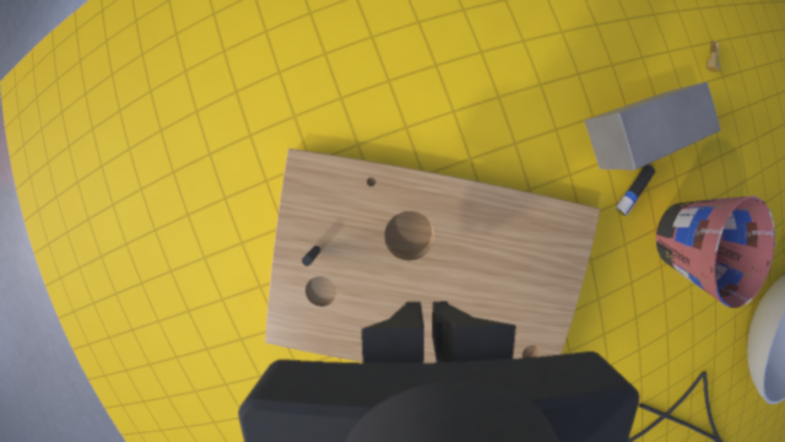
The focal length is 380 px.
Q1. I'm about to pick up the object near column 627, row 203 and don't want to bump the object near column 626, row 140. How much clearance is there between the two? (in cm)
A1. 1

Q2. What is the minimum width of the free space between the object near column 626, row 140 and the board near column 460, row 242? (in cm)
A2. 3

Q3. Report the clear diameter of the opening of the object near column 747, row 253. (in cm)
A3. 7

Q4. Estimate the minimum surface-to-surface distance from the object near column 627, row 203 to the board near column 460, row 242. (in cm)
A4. 2

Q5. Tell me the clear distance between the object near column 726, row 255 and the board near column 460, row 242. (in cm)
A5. 7

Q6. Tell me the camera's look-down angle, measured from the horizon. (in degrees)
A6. 82

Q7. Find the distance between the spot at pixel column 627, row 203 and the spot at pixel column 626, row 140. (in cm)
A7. 6

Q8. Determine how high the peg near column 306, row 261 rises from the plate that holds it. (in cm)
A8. 3

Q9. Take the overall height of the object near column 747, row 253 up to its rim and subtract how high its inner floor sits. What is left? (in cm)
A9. 7

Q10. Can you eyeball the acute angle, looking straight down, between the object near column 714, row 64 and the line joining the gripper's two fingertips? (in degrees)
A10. 72

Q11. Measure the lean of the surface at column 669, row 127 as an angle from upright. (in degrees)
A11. 90

